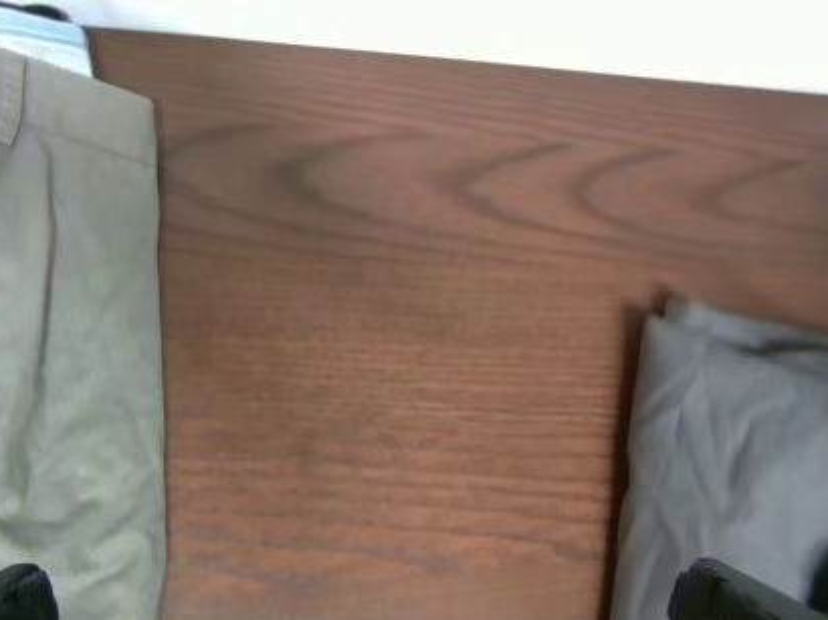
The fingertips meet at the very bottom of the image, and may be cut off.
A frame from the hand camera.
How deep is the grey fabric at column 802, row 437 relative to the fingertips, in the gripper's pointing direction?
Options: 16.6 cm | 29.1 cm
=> 29.1 cm
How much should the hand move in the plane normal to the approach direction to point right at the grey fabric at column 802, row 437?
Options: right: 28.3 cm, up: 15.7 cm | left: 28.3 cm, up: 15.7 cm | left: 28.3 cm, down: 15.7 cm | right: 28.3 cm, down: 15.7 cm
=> right: 28.3 cm, down: 15.7 cm
